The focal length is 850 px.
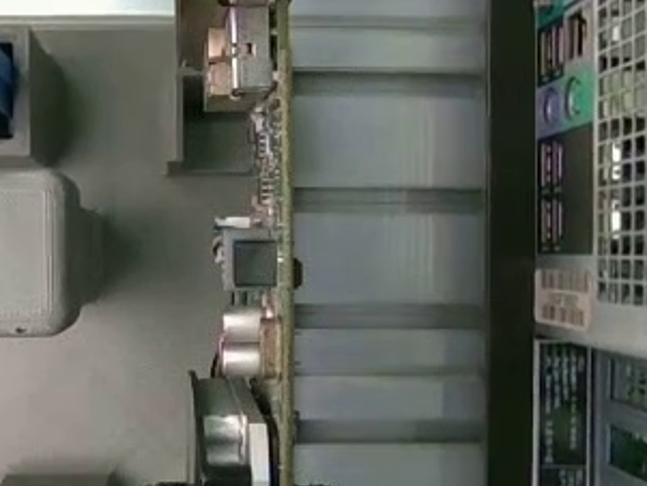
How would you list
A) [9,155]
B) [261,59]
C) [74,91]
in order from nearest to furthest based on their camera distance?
[261,59], [9,155], [74,91]

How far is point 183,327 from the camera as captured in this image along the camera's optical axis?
282 mm

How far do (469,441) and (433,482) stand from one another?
0.019 meters

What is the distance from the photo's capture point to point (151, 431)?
279 mm

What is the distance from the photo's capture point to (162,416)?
28.0 cm

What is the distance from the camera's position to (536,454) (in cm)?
28.7

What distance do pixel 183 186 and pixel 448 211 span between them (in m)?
0.091

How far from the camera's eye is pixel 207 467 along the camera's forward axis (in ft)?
0.437

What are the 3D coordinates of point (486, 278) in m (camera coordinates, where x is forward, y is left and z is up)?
(0.287, -0.052, -0.012)

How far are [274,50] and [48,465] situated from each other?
18.7 cm

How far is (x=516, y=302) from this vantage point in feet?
0.938

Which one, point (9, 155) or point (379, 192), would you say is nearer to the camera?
point (9, 155)

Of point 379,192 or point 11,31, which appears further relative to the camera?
point 379,192

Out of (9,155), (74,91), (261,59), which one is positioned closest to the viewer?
(261,59)

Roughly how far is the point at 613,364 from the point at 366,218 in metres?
0.090

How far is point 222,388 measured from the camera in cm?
15.3

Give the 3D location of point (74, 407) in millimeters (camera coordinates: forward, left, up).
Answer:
(275, 84, -56)

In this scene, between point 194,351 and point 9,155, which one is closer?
point 9,155

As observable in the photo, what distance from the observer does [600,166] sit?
0.805ft

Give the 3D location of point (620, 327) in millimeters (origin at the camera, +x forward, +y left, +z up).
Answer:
(234, -76, -22)

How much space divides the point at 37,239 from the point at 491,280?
0.587 feet

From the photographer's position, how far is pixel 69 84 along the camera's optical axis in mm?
277

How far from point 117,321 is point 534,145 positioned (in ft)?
0.484
